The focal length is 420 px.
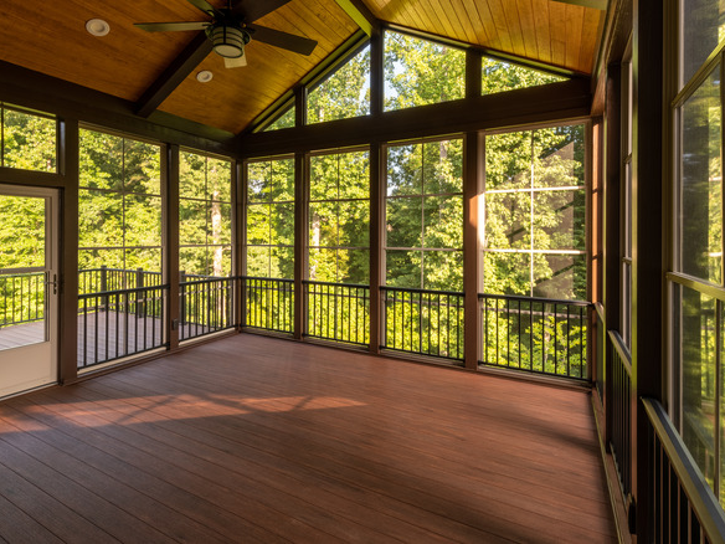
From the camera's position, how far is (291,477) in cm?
256

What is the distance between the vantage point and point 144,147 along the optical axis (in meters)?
5.05

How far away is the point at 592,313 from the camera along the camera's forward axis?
4.31 meters

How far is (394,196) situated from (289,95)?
2.26m

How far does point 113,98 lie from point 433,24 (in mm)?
3618

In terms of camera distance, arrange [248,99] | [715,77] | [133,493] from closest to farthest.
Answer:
[715,77] → [133,493] → [248,99]

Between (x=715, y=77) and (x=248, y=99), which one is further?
(x=248, y=99)

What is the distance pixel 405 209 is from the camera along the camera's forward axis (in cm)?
541

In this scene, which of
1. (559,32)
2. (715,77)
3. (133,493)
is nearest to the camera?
(715,77)

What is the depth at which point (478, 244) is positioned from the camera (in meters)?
4.76

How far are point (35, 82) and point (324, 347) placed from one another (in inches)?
168

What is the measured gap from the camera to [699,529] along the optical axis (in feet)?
3.70

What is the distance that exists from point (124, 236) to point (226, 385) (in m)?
2.13

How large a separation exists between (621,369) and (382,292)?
3236 mm

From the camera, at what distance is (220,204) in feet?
20.3

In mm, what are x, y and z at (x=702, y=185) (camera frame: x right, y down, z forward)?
(974, -249, 1264)

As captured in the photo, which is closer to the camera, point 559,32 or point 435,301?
point 559,32

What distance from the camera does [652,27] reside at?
1.64 metres

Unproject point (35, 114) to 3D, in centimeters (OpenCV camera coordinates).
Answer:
(-315, -151, 388)

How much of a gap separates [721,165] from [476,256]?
367 cm

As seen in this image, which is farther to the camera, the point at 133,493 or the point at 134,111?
the point at 134,111

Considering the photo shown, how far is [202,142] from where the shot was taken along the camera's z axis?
573 cm

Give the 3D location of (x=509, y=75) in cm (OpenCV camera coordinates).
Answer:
(160, -216, 471)
